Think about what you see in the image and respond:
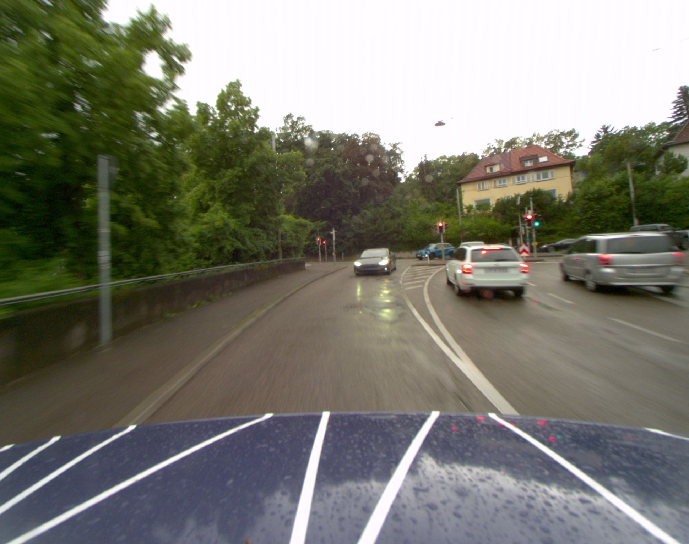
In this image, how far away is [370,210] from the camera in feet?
170

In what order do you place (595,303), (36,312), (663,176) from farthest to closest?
(663,176) → (595,303) → (36,312)

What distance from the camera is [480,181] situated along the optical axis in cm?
5303

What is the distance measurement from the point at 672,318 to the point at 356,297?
25.0 ft

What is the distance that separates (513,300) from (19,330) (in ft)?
29.9

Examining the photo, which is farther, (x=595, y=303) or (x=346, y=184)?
(x=346, y=184)

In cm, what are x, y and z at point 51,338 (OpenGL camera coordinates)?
(-398, -90, -423)

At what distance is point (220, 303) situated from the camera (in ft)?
32.9

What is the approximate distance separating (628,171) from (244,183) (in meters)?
46.5

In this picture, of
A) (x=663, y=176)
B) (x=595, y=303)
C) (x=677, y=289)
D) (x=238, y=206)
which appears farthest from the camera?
(x=663, y=176)

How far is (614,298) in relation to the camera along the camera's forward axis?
957 centimetres

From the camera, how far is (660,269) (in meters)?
7.98

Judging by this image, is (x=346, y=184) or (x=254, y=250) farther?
(x=346, y=184)

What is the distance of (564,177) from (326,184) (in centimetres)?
3488

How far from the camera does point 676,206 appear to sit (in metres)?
35.1

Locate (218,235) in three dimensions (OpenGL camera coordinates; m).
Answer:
(-5.19, 1.50, -12.87)

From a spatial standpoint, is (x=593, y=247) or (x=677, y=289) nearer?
(x=677, y=289)

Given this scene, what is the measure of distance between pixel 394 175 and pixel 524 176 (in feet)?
106

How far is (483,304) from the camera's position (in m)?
8.45

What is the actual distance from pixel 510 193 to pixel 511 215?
11.1 m

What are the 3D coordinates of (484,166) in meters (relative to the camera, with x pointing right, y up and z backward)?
(23.46, 17.94, -55.05)

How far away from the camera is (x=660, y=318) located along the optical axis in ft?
25.0

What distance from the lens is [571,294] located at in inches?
418
